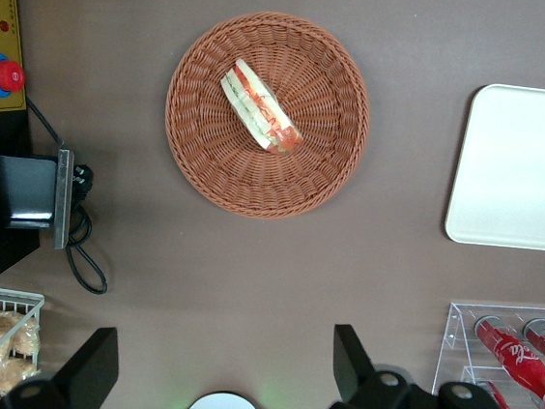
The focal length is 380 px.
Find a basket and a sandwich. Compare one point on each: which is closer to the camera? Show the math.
Basket: pixel (201, 153), depth ≈ 58.1 cm
Sandwich: pixel (260, 106), depth ≈ 51.4 cm
Compare the depths: 51.4 < 58.1
Answer: sandwich
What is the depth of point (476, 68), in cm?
57.9
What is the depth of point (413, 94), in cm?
58.8
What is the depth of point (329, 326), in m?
0.678
